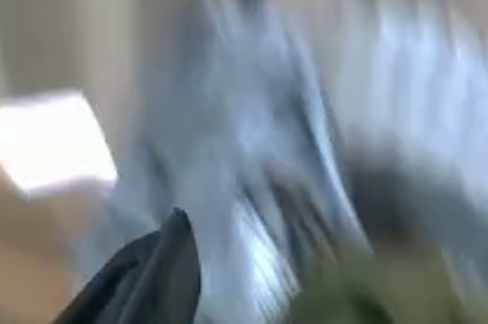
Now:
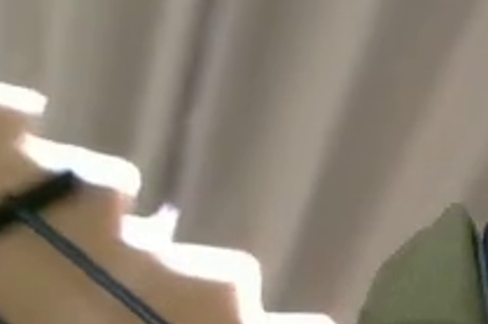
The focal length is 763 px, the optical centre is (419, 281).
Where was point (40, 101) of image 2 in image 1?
out of view
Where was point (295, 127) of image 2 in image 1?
out of view
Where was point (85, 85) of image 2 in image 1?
out of view
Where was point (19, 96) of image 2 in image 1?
out of view
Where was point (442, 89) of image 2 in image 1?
out of view
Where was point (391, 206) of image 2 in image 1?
out of view
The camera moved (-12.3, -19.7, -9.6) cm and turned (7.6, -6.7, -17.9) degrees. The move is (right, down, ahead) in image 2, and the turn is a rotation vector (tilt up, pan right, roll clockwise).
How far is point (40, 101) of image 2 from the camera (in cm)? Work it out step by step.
Same point in image 1: out of view, so can't triangulate
Depth ≈ 114.2 cm
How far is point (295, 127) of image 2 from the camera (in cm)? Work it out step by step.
Same point in image 1: out of view, so can't triangulate
Depth ≈ 95.5 cm
